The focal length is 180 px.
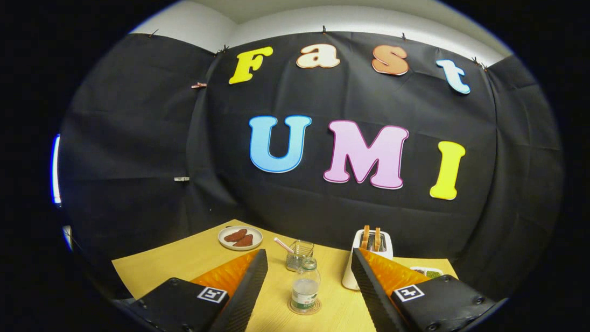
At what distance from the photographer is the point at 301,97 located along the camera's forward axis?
797mm

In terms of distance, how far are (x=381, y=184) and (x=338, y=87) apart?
1.763ft

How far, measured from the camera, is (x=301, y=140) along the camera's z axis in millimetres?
789

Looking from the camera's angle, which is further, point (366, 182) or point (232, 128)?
point (232, 128)

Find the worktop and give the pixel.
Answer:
[285, 329]

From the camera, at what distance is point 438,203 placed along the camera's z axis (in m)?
0.56

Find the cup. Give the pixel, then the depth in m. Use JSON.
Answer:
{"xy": [299, 254], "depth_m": 0.512}

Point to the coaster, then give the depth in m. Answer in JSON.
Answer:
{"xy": [310, 312], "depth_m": 0.285}

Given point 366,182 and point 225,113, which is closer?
point 366,182

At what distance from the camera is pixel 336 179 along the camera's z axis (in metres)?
0.73

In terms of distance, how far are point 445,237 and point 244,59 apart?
165.9 centimetres

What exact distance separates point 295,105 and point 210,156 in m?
0.63

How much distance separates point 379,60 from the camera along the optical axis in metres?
0.66

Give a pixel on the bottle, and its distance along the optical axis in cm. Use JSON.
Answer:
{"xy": [305, 285], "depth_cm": 27.0}

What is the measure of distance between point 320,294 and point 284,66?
1.16 metres

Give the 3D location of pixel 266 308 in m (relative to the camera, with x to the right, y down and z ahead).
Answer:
(-0.091, 0.425, 0.312)

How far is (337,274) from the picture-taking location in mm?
457

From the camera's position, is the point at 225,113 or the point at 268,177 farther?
the point at 225,113

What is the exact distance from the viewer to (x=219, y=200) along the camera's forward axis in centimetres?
99.8

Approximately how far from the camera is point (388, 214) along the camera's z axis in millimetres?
644

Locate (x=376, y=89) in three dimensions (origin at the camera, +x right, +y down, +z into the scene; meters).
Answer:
(0.357, -0.409, 0.671)
